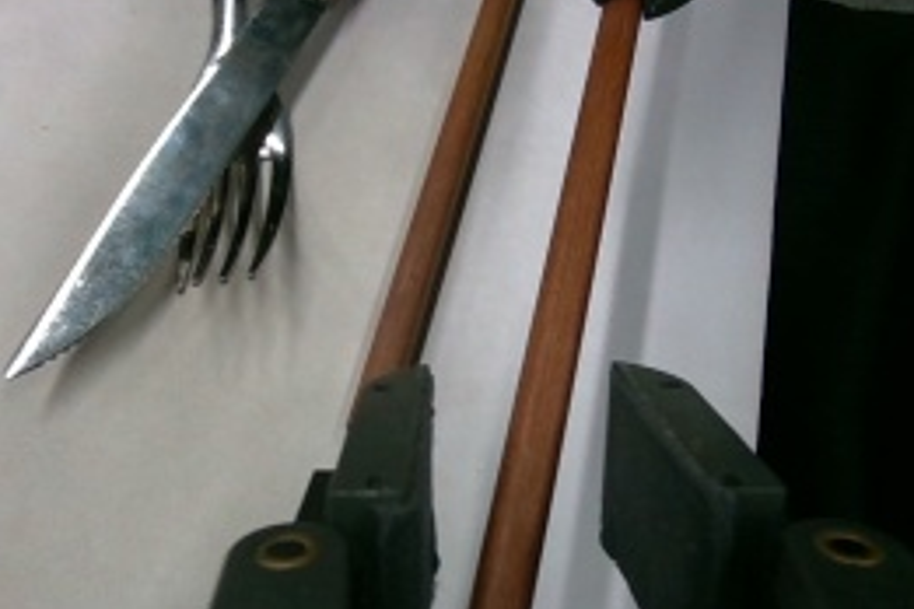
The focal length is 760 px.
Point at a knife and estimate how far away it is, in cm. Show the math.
Location: (197, 141)
Edges: (154, 148), (206, 184)
Apparent span = sqrt((206 - 154)**2 + (184 - 148)**2) = 63 px
True span ~ 1.4 cm
Depth = focal length * true span / apparent span = 760 * 1.4 / 63 = 16.9 cm
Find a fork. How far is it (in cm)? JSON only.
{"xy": [225, 215], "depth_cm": 16.1}
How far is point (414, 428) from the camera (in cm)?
8.5
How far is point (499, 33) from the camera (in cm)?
17.4
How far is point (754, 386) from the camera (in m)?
0.151
